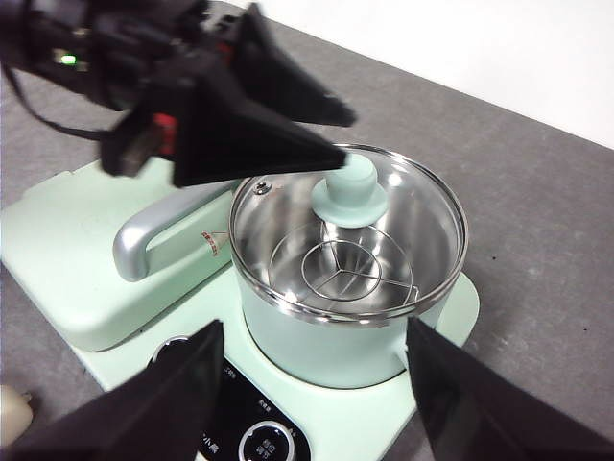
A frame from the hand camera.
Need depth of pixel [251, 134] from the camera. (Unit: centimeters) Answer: I'd say 19.6 centimeters.
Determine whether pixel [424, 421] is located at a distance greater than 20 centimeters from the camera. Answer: no
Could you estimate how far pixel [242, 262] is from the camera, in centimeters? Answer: It's roughly 26.3 centimeters from the lens.
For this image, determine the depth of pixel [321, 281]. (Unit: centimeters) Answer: 31.8 centimeters.
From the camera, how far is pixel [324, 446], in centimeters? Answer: 27.1 centimeters or so.
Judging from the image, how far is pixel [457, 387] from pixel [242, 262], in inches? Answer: Around 7.5 inches, point to point.
